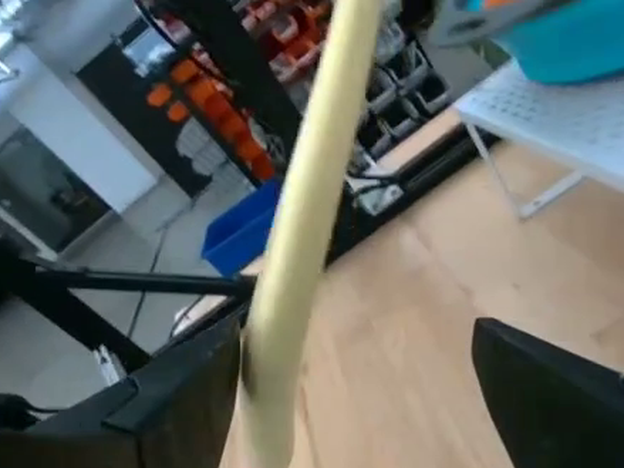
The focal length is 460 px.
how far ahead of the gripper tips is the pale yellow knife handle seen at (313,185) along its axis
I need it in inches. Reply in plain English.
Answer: To be level with the pale yellow knife handle seen at (313,185), the gripper must still advance 0.7 in.
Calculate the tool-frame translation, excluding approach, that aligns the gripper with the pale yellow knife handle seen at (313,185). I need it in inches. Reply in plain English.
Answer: The sideways and vertical offset from the gripper's axis to the pale yellow knife handle seen at (313,185) is 0.4 in to the left and 1.3 in up.
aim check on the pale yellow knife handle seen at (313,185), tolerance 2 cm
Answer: no
